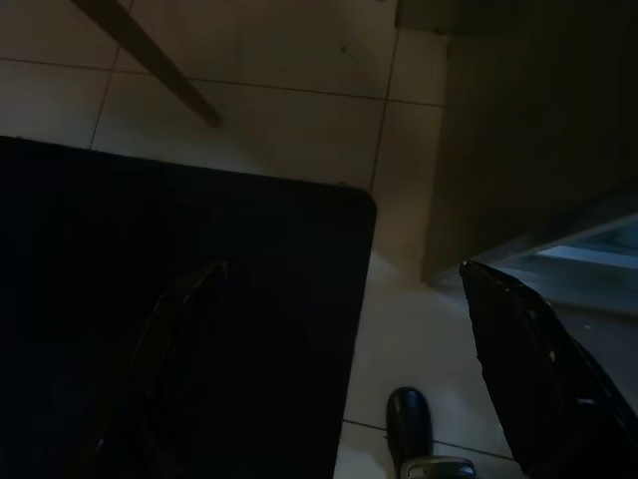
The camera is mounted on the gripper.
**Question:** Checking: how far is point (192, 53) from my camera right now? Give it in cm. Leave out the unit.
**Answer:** 83.3

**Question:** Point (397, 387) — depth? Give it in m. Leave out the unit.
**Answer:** 0.641

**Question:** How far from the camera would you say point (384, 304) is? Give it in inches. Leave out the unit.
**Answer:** 26.3

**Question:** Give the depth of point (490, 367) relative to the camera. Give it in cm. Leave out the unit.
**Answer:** 9.3

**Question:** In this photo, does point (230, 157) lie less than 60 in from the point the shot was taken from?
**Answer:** yes

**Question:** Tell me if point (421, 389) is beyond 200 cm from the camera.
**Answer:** no

